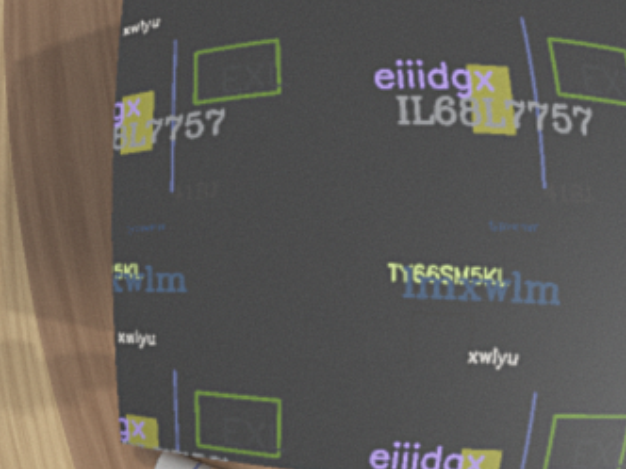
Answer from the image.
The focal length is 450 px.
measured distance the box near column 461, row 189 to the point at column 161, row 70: 6.0 centimetres
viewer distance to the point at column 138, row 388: 8.1 centimetres
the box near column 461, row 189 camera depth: 7.3 centimetres
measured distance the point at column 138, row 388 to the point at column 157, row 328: 1.3 centimetres
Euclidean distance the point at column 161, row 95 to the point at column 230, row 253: 3.5 centimetres
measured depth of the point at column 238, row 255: 7.9 centimetres
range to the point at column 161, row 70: 8.4 centimetres
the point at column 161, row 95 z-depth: 8.4 centimetres
